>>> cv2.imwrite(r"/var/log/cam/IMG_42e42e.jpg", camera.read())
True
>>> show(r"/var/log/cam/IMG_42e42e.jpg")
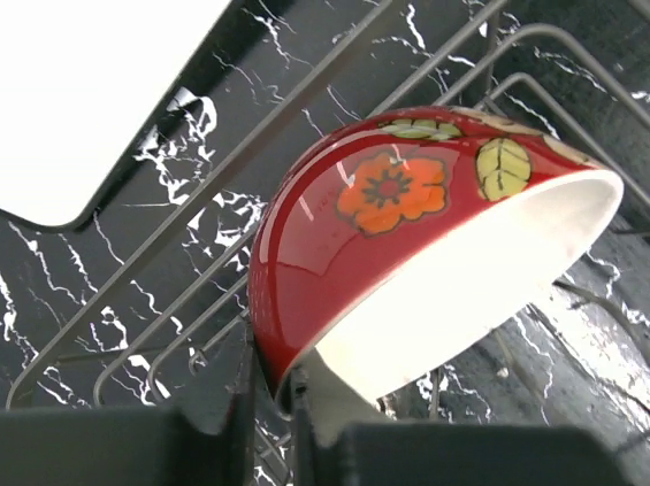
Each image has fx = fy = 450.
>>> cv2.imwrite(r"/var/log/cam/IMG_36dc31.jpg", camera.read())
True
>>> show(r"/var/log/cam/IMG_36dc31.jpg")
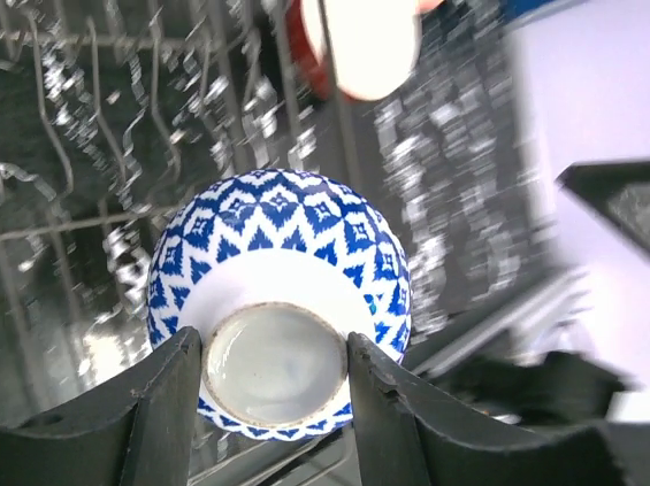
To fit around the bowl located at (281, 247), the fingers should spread 9.8 cm.
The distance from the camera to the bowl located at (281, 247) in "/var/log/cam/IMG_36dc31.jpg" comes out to 14.7 cm.
